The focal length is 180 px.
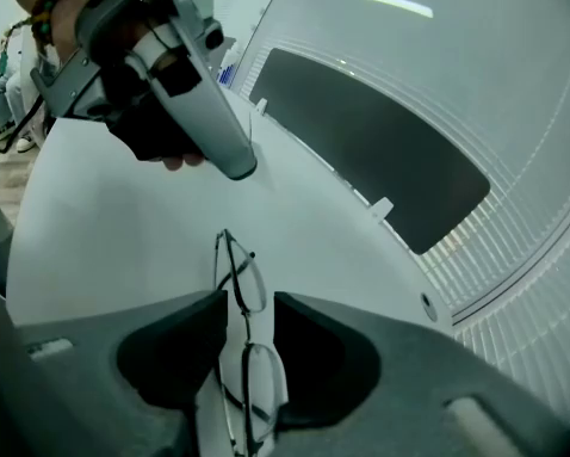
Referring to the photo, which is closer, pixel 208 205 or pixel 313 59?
pixel 208 205

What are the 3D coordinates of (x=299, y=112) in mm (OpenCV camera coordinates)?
(61, -374, 524)

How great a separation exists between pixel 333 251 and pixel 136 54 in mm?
320

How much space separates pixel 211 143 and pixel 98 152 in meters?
0.28

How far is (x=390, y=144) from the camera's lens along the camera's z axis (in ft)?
1.33

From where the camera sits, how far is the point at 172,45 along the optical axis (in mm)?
51

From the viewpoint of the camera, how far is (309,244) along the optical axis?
0.28 m

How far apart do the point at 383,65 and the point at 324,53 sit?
196mm

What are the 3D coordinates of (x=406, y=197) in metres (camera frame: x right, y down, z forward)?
(0.298, -0.066, 0.414)

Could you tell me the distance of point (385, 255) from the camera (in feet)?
1.20

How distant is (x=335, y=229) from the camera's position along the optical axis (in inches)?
13.29

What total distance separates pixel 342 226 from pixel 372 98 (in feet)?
1.17

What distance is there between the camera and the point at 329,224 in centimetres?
33.8

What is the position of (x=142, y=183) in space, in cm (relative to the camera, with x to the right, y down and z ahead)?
(-19.3, -5.8, 19.4)

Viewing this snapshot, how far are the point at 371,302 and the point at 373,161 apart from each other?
13.52 inches

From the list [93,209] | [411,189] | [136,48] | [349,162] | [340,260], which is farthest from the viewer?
[349,162]

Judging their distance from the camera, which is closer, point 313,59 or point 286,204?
point 286,204

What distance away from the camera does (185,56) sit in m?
0.06

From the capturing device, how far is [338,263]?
11.23 inches

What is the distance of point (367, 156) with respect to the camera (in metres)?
0.45

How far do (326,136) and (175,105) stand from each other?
511 millimetres

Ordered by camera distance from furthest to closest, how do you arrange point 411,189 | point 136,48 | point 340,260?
point 411,189 → point 340,260 → point 136,48

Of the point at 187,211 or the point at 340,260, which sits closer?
the point at 187,211
